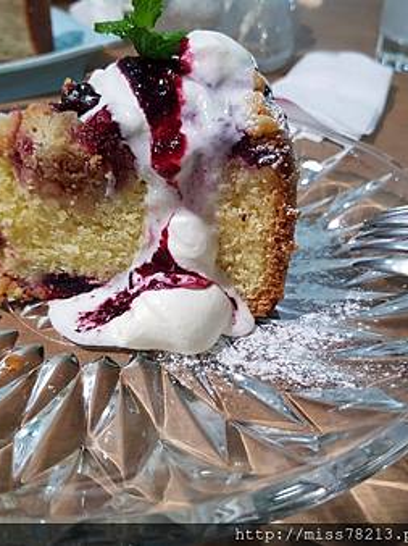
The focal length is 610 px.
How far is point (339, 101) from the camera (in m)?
0.324
